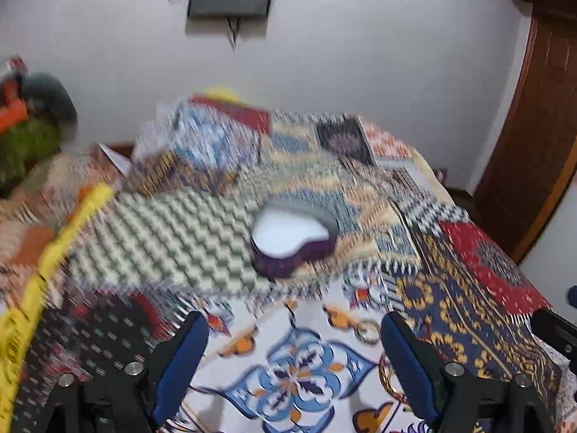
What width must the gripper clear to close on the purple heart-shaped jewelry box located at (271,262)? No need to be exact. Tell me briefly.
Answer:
Around 0.09 m, I'd say.
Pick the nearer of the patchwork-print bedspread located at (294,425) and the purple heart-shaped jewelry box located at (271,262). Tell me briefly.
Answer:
Pretty sure it's the patchwork-print bedspread.
